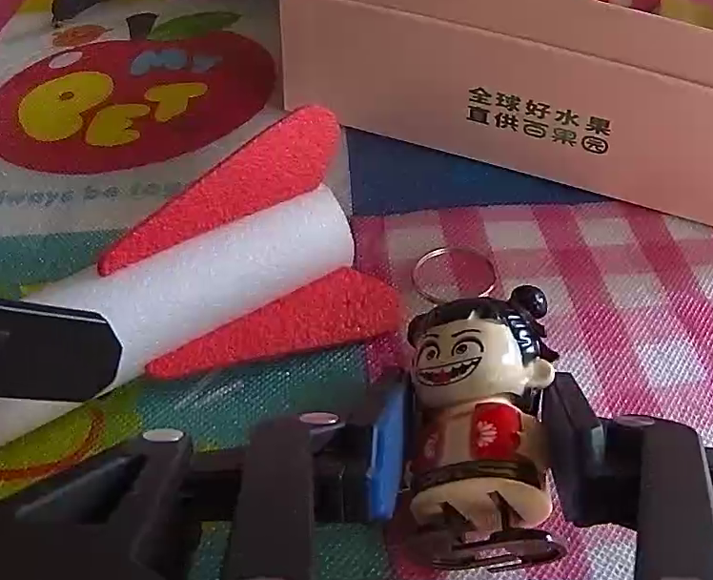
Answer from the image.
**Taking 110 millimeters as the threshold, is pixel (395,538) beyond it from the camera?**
yes

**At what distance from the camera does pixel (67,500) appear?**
Its depth is about 78 millimeters.

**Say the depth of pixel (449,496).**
Looks like 114 millimeters.

